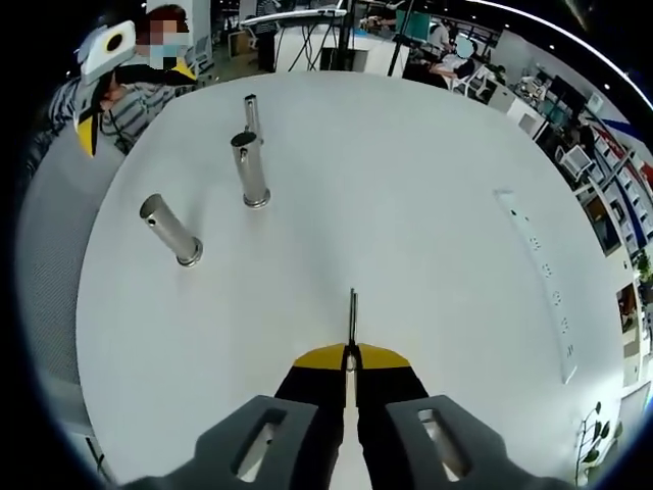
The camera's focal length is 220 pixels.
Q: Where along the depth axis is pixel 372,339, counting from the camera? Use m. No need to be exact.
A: Roughly 0.14m.
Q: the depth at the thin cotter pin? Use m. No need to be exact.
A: Looks like 0.14m.
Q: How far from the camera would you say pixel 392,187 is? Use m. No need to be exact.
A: The camera is 0.21m from pixel 392,187.
